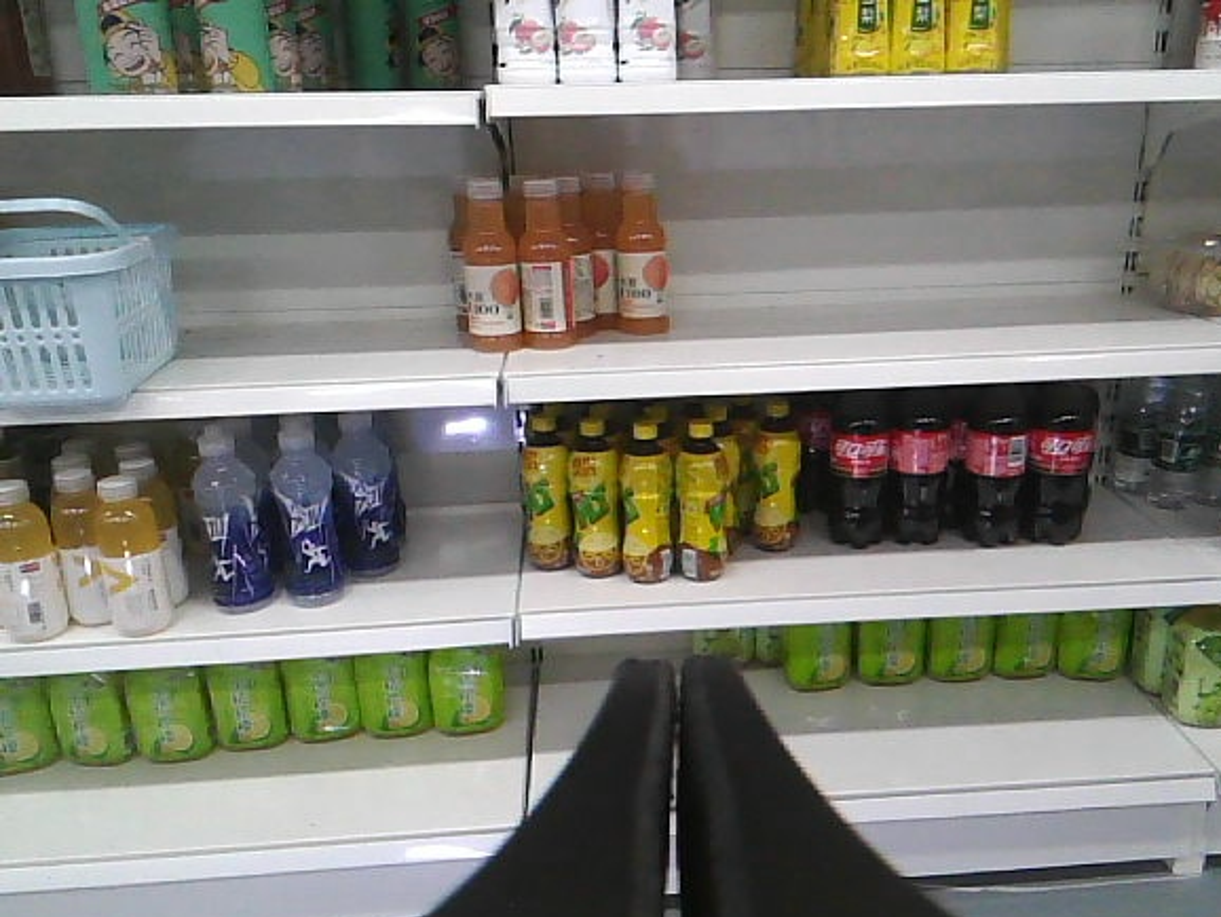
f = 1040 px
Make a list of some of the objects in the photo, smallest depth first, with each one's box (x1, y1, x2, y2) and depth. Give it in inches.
- green can: [76, 0, 180, 93]; 40.0 in
- light blue basket: [0, 199, 177, 410]; 40.4 in
- orange juice bottle: [465, 177, 524, 353]; 47.9 in
- orange juice bottle: [518, 180, 579, 349]; 48.4 in
- orange juice bottle: [558, 175, 596, 338]; 50.1 in
- orange juice bottle: [615, 171, 670, 336]; 51.5 in
- orange juice bottle: [583, 171, 621, 330]; 52.3 in
- green can: [125, 668, 213, 763]; 54.9 in
- green can: [49, 672, 135, 767]; 54.9 in
- green can: [205, 661, 289, 750]; 55.8 in
- green can: [279, 657, 361, 744]; 56.2 in
- green can: [355, 653, 433, 737]; 56.5 in
- green can: [427, 647, 505, 735]; 56.6 in
- clear water bottle: [1147, 378, 1210, 509]; 59.2 in
- green can: [927, 617, 995, 682]; 60.2 in
- green can: [858, 619, 927, 687]; 60.3 in
- green can: [993, 613, 1058, 678]; 60.4 in

